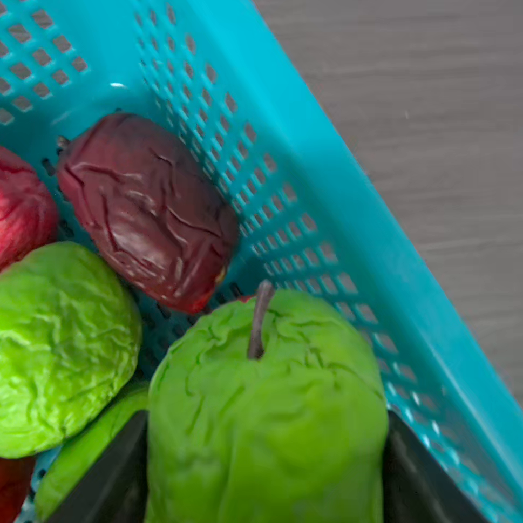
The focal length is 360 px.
1. Compared with the green apple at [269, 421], which side edge of the frame is the green fruit at [27, 358] farther from, left or right?
Right.
2. Slicing the image top to bottom at a point between the green apple and the green fruit at [27, 358], would the green apple be in the left or right half?
Right.
3. Someone says the green fruit at [27, 358] is nearer to the camera than the green apple. Are they right?
No.
